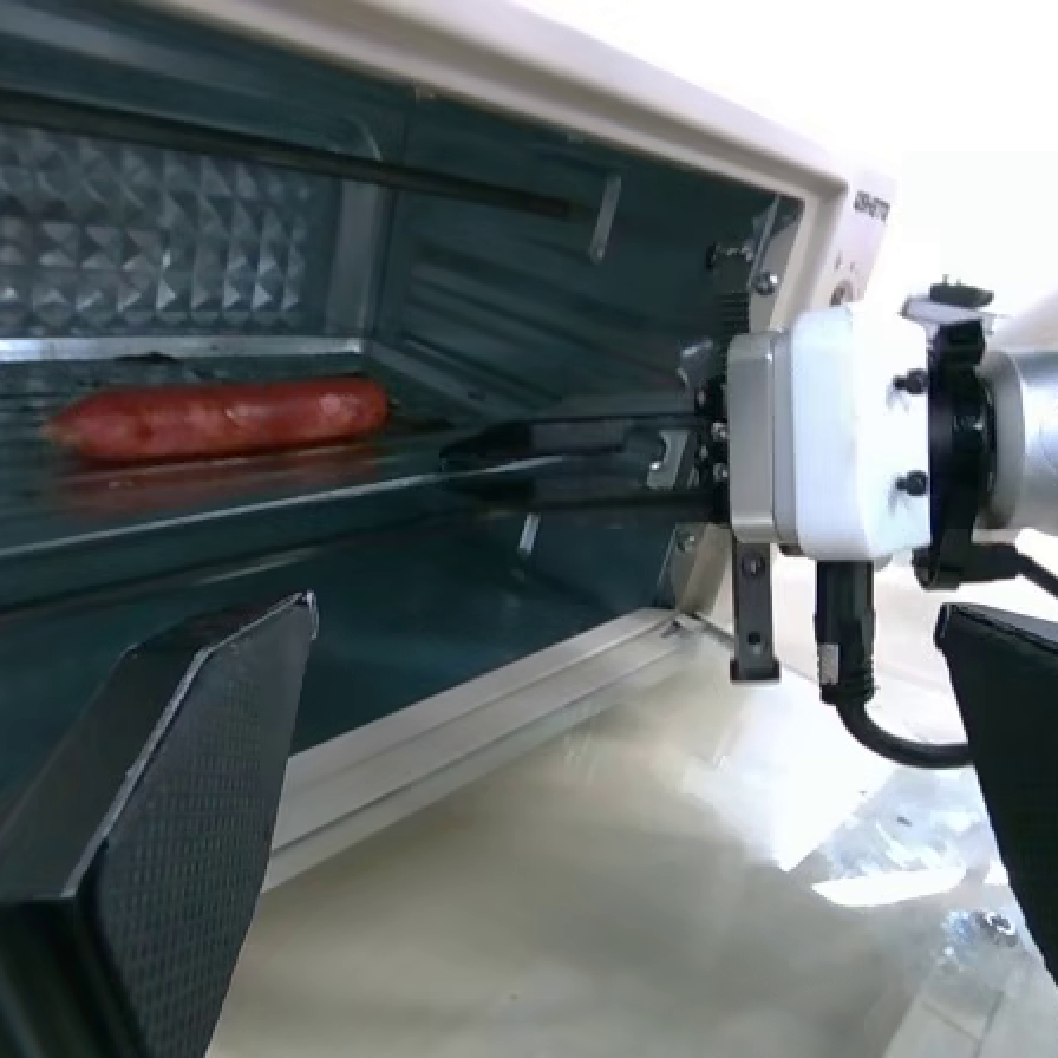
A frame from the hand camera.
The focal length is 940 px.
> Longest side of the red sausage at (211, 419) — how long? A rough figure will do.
12 cm or so.
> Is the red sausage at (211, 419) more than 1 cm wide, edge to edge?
Yes.
